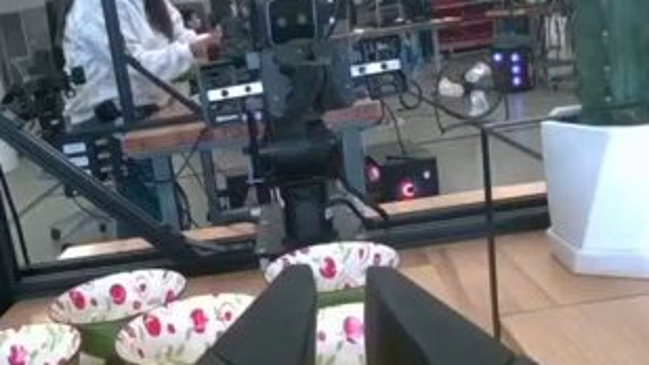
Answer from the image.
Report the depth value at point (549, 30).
164.2 inches.
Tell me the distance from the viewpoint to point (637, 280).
23.5 inches.
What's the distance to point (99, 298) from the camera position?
23.7 inches.
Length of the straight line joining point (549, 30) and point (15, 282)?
155.8 inches.
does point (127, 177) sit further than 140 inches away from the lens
No.
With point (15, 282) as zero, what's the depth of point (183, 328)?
-8.1 inches.
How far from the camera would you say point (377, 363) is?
3.8 inches.
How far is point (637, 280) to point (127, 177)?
59.5 inches.
